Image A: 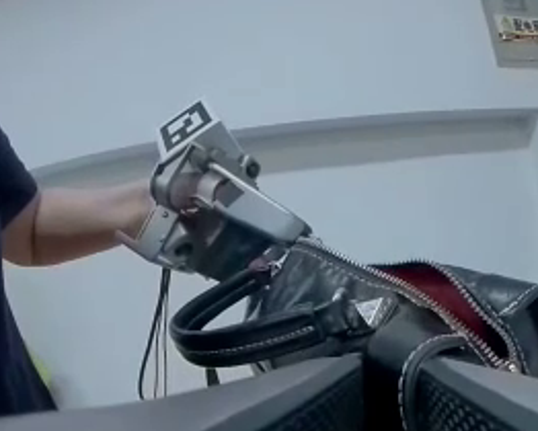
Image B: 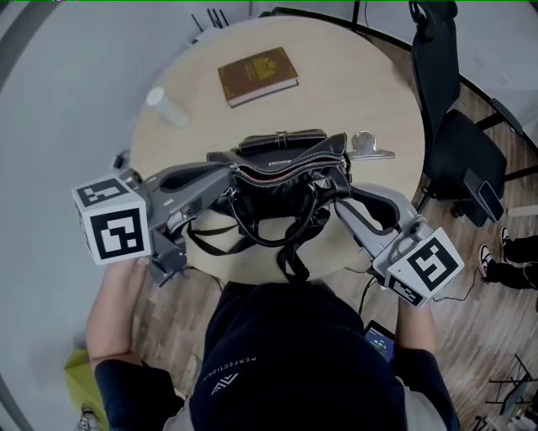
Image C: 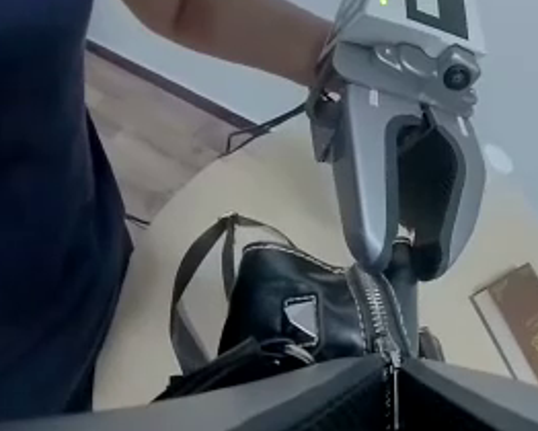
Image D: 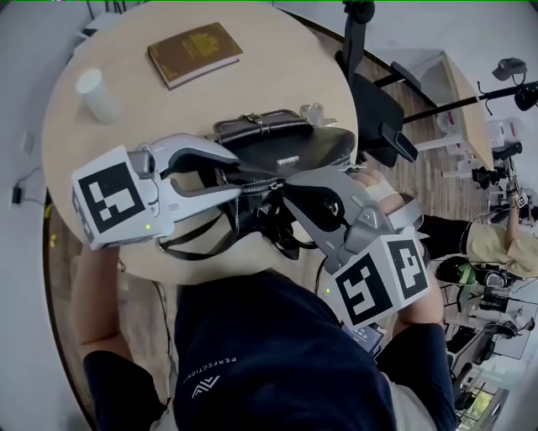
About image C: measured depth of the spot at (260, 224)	0.43 m.
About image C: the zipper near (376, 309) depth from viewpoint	0.13 m.
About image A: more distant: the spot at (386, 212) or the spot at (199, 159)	The spot at (386, 212).
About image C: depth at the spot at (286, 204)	0.47 m.
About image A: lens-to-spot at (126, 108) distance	1.35 m.
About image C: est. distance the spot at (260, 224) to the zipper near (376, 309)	0.31 m.
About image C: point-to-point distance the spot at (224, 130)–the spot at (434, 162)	1.46 m.
